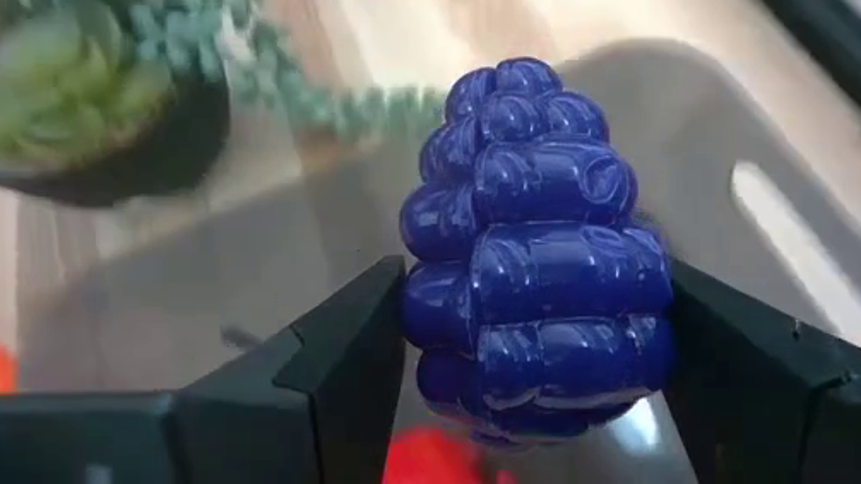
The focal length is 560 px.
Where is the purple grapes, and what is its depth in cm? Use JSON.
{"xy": [533, 248], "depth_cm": 8.0}
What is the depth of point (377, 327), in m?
0.081
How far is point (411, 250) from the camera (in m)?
0.095
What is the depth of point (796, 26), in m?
0.249
